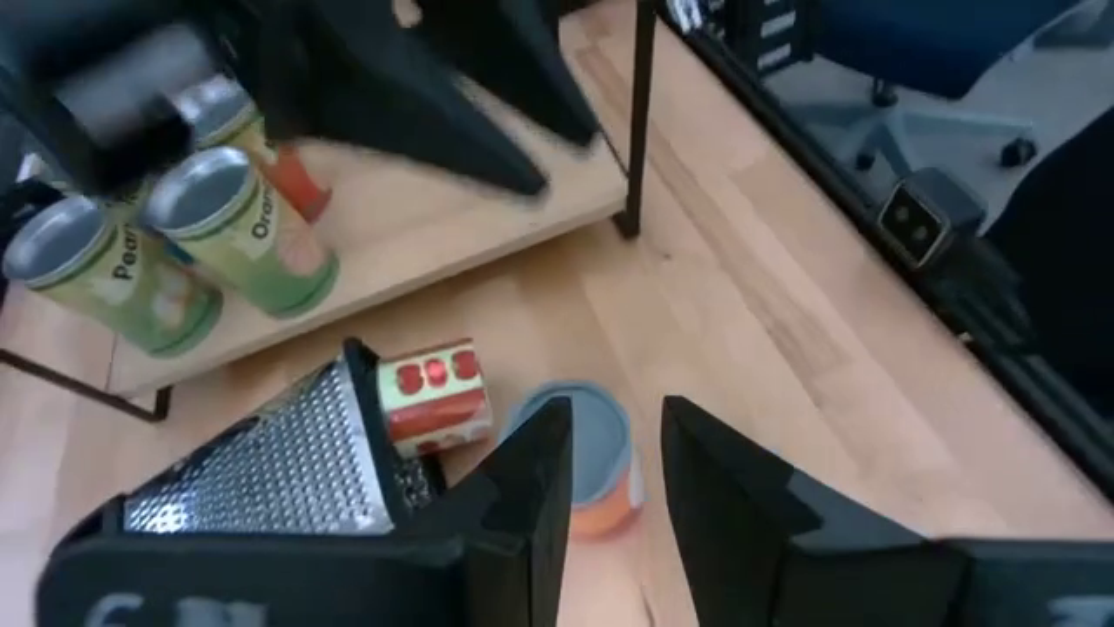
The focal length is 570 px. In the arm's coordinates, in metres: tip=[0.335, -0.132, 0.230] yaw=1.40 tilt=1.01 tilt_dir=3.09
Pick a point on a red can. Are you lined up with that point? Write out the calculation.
Red can: pixel (432, 392)
Going straight down, the gripper lands at: (671, 623)
Gap right in the image ≈ -0.117 m
Gap up in the image ≈ 0.110 m
Image right, in the arm's axes = (cos(yaw), sin(yaw)) = (cos(1.40), sin(1.40)) = (0.170, 0.985)
Image up, in the arm's axes = (-sin(yaw), cos(yaw)) = (-0.985, 0.170)
Move = gap right × image right + gap up × image up = -0.117 × (0.170, 0.985) + 0.110 × (-0.985, 0.170) = (-0.128, -0.097) m
Goal = tip + move = (0.335, -0.132) + (-0.128, -0.097) = (0.207, -0.229) m
Length of the move = √((-0.128)² + (-0.097)²) = 0.161 m
Lined up (within 0.02 m)? 0.161 ≥ 0.02, so no
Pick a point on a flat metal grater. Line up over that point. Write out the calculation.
Flat metal grater: pixel (261, 471)
Going straight down, the gripper lands at: (671, 623)
Gap right in the image ≈ -0.214 m
Gap up in the image ≈ 0.072 m
Image right, in the arm's axes = (cos(yaw), sin(yaw)) = (cos(1.40), sin(1.40)) = (0.170, 0.985)
Image up, in the arm's axes = (-sin(yaw), cos(yaw)) = (-0.985, 0.170)
Move = gap right × image right + gap up × image up = -0.214 × (0.170, 0.985) + 0.072 × (-0.985, 0.170) = (-0.107, -0.199) m
Goal = tip + move = (0.335, -0.132) + (-0.107, -0.199) = (0.228, -0.331) m
Length of the move = √((-0.107)² + (-0.199)²) = 0.226 m
Lined up before moving (within 0.02 m)? 0.226 ≥ 0.02, so no
